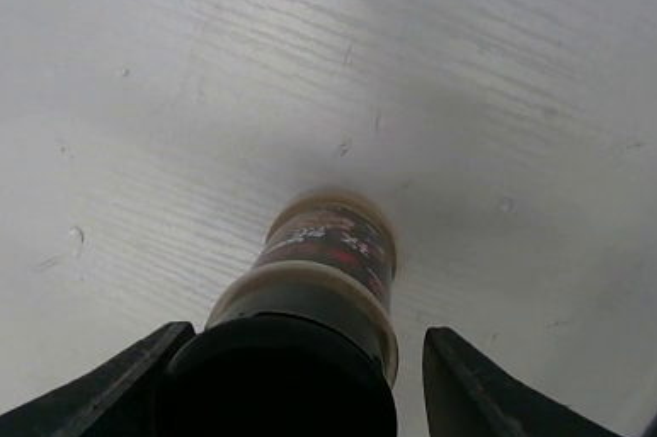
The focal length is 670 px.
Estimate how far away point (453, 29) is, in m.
0.184
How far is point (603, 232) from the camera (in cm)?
19.8
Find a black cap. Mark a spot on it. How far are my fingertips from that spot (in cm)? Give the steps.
Where the fingertips would meet: at (309, 339), depth ≈ 14.9 cm
Black cap: at (274, 410), depth ≈ 10.7 cm
Ahead = object depth - fingertip depth = 10.7 - 14.9 = -4.2 cm
Right of the fingertips ≈ -0.4 cm
Down from the fingertips ≈ 0.7 cm
Total distance = sqrt(ahead^2 + right^2 + down^2) = sqrt((-4.2)^2 + (-0.4)^2 + 0.7^2) = 4.3 cm
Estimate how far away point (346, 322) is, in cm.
11.5
